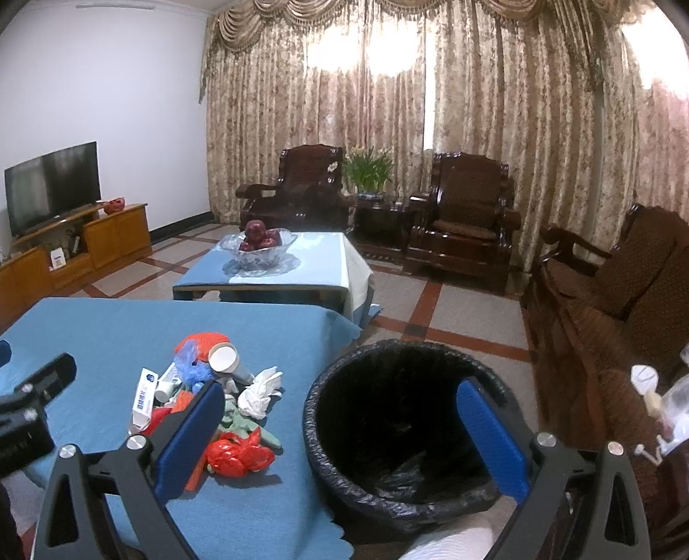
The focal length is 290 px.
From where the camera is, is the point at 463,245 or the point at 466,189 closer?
the point at 463,245

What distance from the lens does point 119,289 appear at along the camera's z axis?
1918 mm

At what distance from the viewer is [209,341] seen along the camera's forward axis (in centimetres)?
50.0

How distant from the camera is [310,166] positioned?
9.275 feet

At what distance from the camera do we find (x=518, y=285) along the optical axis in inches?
81.41

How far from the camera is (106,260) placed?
2227mm

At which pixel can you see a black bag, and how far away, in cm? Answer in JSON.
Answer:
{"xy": [402, 429], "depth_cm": 53.8}

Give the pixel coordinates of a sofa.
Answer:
(621, 307)

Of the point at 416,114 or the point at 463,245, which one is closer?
the point at 463,245

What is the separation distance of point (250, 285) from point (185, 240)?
295.8 cm

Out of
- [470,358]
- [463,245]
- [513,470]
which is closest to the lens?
[513,470]

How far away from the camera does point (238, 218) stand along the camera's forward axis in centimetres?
376.3

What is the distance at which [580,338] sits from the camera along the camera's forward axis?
2.577 feet

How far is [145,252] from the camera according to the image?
2.71 metres

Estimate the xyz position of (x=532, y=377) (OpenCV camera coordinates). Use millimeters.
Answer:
(897, 447, 1090)

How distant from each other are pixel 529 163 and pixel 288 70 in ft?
9.13

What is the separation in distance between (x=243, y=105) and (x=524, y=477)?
13.361ft

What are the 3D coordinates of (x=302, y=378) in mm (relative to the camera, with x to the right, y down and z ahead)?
(-73, 172, 479)

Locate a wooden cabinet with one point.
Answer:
(62, 252)

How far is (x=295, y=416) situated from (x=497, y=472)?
1.238ft
